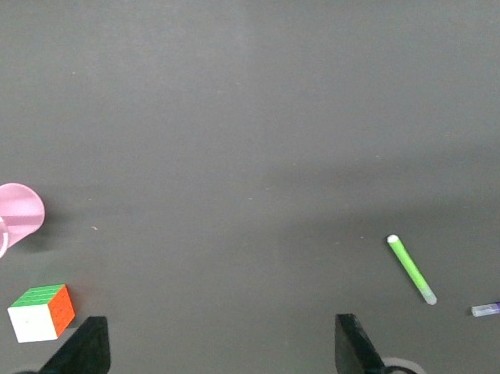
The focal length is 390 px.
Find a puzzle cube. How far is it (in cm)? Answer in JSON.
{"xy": [42, 313], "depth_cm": 56.0}
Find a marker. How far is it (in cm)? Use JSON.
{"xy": [395, 243], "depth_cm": 56.3}
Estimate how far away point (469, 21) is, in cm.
48.9
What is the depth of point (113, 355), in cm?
64.7
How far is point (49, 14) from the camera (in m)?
0.50
